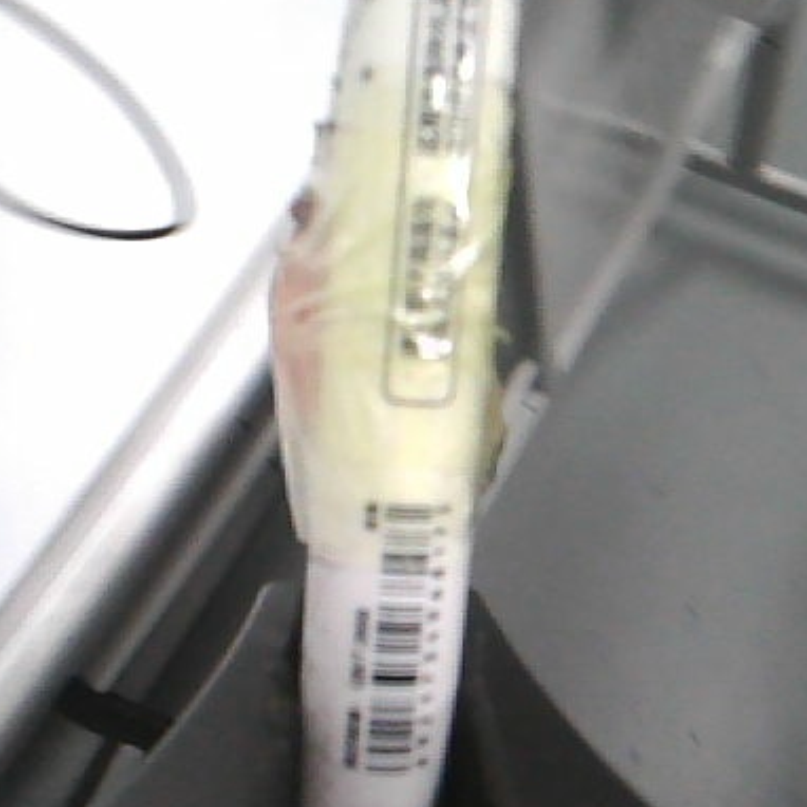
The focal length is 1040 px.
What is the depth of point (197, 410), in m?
0.26
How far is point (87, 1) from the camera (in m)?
0.24
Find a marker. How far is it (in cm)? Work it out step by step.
Position in the image: (387, 267)
Edges: (276, 402), (489, 413)
Apparent span = sqrt((489 - 276)**2 + (413 - 402)**2) = 213 px
Real span ~ 1.9 cm
Depth = focal length * real span / apparent span = 1040 * 1.9 / 213 = 9.3 cm
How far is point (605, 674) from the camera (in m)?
1.00
